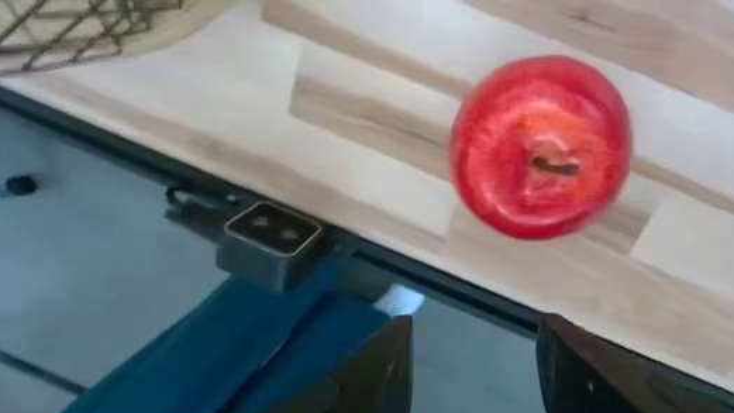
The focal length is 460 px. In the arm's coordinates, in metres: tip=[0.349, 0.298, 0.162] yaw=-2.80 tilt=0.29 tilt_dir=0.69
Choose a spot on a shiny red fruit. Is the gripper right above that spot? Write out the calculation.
Shiny red fruit: at (541, 145)
Going straight down, the gripper lands at: (518, 206)
Error right in the image ~ 0.006 m
Error up in the image ~ 0.024 m
Image right, in the arm's axes = (cos(yaw), sin(yaw)) = (cos(-2.80), sin(-2.80)) = (-0.942, -0.335)
Image up, in the arm's axes = (-sin(yaw), cos(yaw)) = (0.335, -0.942)
Move = error right * image right + error up * image up = 0.006 * (-0.942, -0.335) + 0.024 * (0.335, -0.942) = (0.002, -0.025) m
New position = tip + move = (0.349, 0.298) + (0.002, -0.025) = (0.351, 0.273) m
Distance to move = sqrt(0.002**2 + (-0.025)**2) = 0.025 m
Lined up (within 0.02 m)? 0.025 >= 0.02, so no
